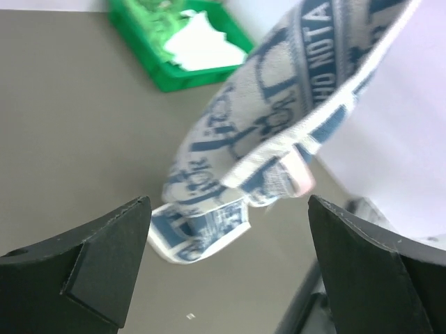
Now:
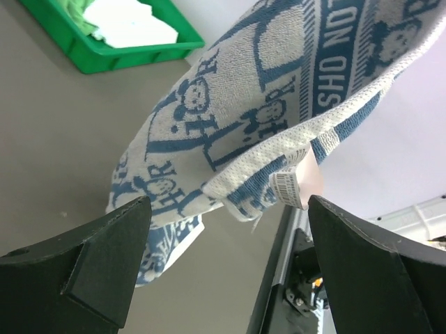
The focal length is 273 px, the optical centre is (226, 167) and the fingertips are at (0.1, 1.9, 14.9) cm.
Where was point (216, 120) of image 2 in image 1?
[234, 125]
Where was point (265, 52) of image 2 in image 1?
[264, 75]
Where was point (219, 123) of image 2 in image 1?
[237, 128]
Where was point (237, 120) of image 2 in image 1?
[252, 125]
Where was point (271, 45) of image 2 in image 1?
[268, 70]
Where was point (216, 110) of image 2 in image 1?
[234, 118]
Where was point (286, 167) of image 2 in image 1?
[278, 165]
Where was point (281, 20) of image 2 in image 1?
[273, 52]
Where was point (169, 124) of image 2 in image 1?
[203, 130]
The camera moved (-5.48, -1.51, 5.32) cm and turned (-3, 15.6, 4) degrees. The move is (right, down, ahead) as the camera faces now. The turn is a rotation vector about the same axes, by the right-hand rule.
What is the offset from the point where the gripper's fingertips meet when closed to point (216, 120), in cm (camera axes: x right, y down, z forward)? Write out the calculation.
Same point in image 1: (234, 125)
Lens distortion: small
With the camera's turn undone = (234, 125) rotated by (3, -15.6, -4) degrees = (154, 111)
Disparity in x = 154 − 216 = -62 px
Pixels from centre = 154 − 226 = -72 px
Depth = (focal length × move right − pixels from centre × move ahead) / disparity = (273 × (-5.48) − (-72) × 5.32) / (-62) = (-1496.04 − (-383.04)) / (-62) = -1113 / (-62) = 18.0 cm
Right of the camera = (x − centre x) × depth / focal length = (216 − 226) × 18.0 / 273 = -0.7 cm
Down from the camera = (y − centre y) × depth / focal length = (120 − 167) × 18.0 / 273 = -3.1 cm
Offset = (right, down, depth) − fingertips = (-0.7, -3.1, 18.0) − (0.1, 1.9, 14.9) = (-0.8, -5.0, 3.1) cm
Between the fingers? no
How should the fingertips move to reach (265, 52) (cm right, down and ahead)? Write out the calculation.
Same point in image 1: (264, 75)
Lens distortion: small
With the camera's turn undone = (264, 75) rotated by (3, -15.6, -4) degrees = (182, 59)
Disparity in x = 182 − 265 = -83 px
Pixels from centre = 182 − 226 = -44 px
Depth = (focal length × move right − pixels from centre × move ahead) / disparity = (273 × (-5.48) − (-44) × 5.32) / (-83) = (-1496.04 − (-234.08)) / (-83) = -1261.96 / (-83) = 15.2 cm
Right of the camera = (x − centre x) × depth / focal length = (265 − 226) × 15.2 / 273 = 2.2 cm
Down from the camera = (y − centre y) × depth / focal length = (52 − 167) × 15.2 / 273 = -6.4 cm
Offset = (right, down, depth) − fingertips = (2.2, -6.4, 15.2) − (0.1, 1.9, 14.9) = (2.1, -8.3, 0.3) cm
Between the fingers? no
